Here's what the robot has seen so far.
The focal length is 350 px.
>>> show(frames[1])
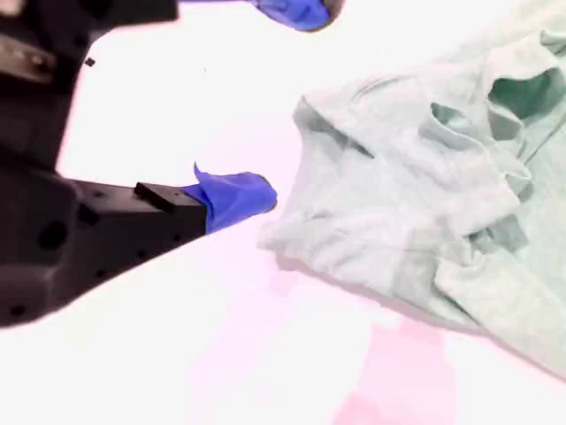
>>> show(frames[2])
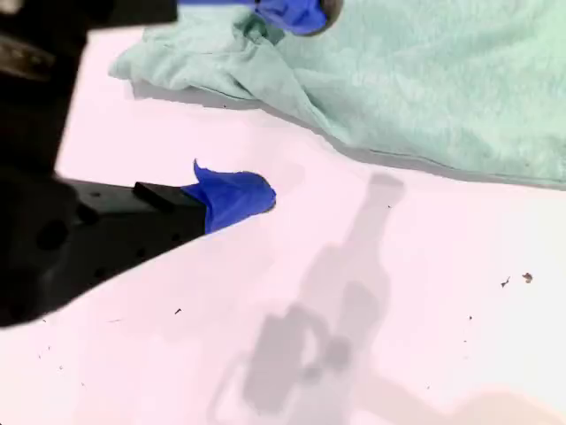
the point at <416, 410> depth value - 12.1 cm.
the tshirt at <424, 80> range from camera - 13.1 cm.
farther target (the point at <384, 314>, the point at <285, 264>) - The point at <285, 264>.
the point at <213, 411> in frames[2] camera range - 17.0 cm.
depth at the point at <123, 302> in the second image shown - 23.2 cm.
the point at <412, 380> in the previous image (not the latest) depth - 12.8 cm.
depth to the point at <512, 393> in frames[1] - 10.9 cm.
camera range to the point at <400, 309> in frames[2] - 13.1 cm.
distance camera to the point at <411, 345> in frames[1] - 13.1 cm.
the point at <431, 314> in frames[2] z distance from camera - 12.5 cm.
